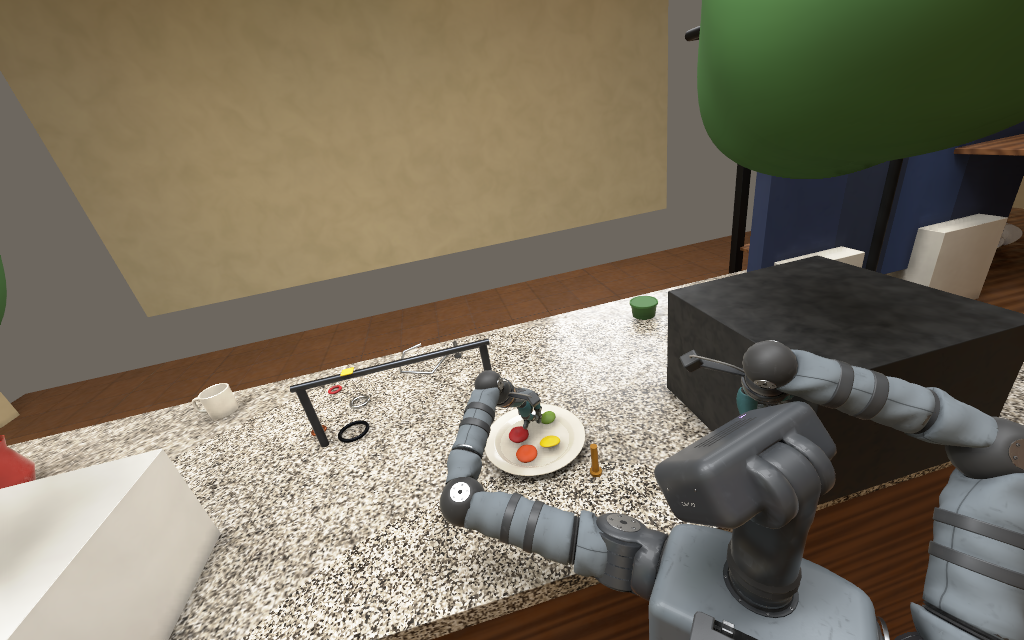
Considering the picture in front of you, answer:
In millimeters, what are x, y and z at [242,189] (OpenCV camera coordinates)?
(-3651, -1768, 5527)

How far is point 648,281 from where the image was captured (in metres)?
4.277

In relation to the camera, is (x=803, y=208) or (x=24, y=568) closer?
(x=24, y=568)

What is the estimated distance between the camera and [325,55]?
5.149 metres

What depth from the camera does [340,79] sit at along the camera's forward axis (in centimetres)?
528.1

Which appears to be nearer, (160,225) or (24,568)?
(24,568)

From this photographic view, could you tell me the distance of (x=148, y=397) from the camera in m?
3.658

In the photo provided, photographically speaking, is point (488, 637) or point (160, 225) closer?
point (488, 637)

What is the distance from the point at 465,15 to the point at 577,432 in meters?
6.063

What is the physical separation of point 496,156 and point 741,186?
175.40 inches

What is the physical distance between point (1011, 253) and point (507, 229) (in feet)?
17.645

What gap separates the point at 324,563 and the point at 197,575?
0.268 m

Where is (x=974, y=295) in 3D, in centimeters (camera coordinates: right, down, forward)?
(170.2, -9.0, 150.1)

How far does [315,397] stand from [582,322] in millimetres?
1010

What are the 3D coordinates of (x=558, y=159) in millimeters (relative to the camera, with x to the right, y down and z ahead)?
(715, -2467, 6270)

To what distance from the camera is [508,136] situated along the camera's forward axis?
5.987 meters

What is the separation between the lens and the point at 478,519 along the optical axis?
0.670 m

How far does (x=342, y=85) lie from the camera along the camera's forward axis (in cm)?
531.1

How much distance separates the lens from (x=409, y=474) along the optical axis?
3.331 feet

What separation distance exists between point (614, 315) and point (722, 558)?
3.716ft

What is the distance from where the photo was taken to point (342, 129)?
550.3cm

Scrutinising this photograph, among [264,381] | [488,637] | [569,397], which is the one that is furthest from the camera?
[264,381]

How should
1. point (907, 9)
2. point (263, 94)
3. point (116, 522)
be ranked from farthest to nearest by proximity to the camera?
point (263, 94), point (116, 522), point (907, 9)
